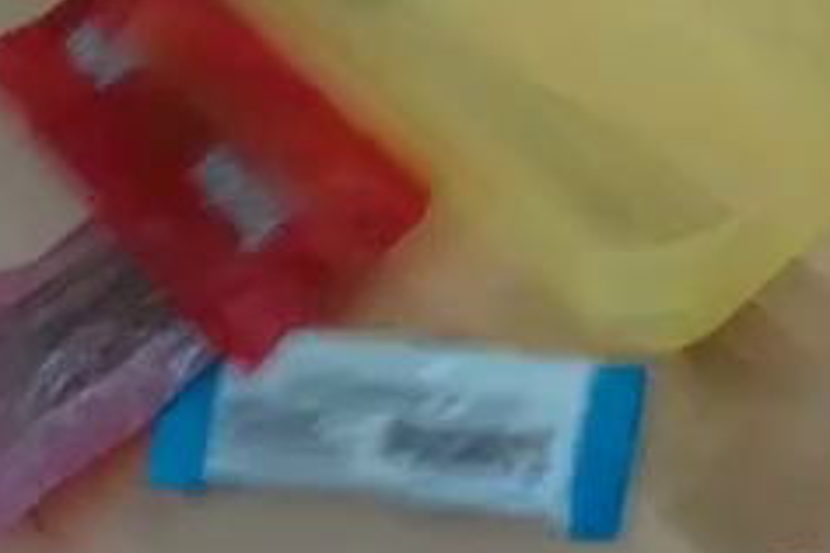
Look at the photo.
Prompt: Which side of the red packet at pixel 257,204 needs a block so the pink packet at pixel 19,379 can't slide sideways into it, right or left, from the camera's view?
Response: Left.

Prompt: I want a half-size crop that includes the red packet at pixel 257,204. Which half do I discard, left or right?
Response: Right.

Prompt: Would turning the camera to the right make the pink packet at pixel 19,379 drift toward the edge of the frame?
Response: Yes.

